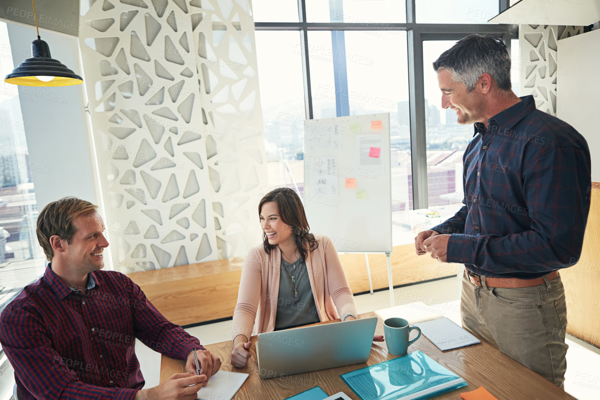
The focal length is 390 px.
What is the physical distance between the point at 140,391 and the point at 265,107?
11.0 ft

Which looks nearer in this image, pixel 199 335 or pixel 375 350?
pixel 375 350

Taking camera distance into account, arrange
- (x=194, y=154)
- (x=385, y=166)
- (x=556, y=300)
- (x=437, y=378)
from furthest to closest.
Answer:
(x=194, y=154), (x=385, y=166), (x=556, y=300), (x=437, y=378)

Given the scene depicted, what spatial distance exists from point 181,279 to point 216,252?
503 millimetres

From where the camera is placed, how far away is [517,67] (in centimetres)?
474

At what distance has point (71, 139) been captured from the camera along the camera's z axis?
10.5ft

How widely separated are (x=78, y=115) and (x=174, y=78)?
85cm

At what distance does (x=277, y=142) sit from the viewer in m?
4.20

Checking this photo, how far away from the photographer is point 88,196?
3.32 metres

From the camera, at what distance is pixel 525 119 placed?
1328 millimetres

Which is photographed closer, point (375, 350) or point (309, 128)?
point (375, 350)

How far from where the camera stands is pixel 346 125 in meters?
3.21

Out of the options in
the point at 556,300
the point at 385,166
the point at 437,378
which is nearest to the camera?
the point at 437,378

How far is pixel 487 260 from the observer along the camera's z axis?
129cm

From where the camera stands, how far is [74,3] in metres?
3.05

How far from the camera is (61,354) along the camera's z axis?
1.29m

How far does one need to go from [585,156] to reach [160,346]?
1578 mm

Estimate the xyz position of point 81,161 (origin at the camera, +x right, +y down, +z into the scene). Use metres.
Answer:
(-1.79, -0.32, 3.23)

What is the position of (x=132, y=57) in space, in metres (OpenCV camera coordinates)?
(-1.46, -1.24, 3.43)

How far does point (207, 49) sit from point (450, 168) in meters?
3.10

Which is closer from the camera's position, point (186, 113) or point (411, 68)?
point (186, 113)

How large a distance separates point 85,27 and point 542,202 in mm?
3611

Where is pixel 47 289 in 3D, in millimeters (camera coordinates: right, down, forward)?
(-854, 303, 1331)
